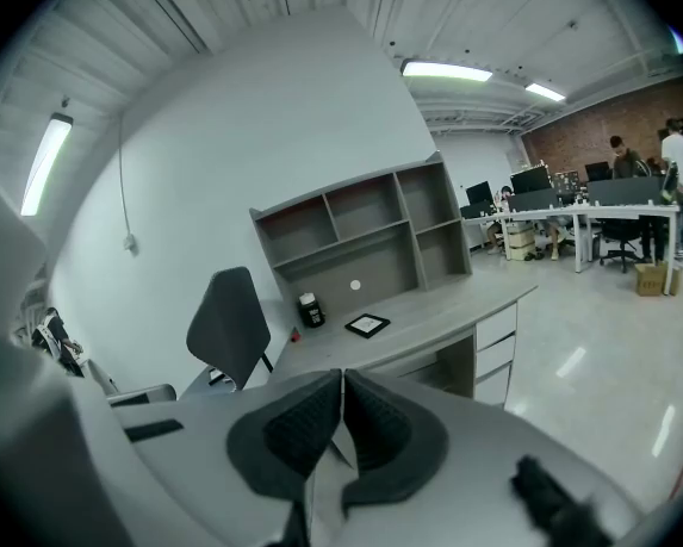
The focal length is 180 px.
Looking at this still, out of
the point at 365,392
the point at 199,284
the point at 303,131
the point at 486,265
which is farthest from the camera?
the point at 486,265

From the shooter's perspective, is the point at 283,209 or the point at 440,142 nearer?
the point at 283,209

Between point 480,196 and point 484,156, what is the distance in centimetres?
164.0

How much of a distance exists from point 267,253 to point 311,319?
357mm

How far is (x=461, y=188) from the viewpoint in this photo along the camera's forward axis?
3.511 m

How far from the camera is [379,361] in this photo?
0.463m

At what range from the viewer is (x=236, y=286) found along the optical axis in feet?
2.069

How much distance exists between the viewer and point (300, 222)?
0.830 m

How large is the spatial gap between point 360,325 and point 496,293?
526 millimetres

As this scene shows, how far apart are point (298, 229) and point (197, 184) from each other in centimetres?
64.9

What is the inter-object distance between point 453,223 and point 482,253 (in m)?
3.727

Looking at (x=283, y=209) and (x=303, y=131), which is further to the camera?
(x=303, y=131)

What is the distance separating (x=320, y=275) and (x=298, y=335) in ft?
0.983

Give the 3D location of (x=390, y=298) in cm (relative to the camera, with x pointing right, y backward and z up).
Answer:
(24.3, -87.1, -12.4)

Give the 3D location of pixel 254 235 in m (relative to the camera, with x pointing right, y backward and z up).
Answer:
(-0.429, -0.834, 0.191)

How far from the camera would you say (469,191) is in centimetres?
321.7

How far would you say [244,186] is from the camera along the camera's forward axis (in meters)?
0.797

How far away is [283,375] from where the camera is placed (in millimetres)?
515

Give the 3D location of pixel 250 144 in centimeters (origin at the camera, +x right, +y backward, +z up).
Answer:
(-46.3, -76.7, 66.8)

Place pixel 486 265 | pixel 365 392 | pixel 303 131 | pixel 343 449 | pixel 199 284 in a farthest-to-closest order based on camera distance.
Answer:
pixel 486 265 → pixel 199 284 → pixel 303 131 → pixel 343 449 → pixel 365 392

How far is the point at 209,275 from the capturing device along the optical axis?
84.6 cm

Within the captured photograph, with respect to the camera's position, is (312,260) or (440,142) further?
(440,142)

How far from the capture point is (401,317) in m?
0.643
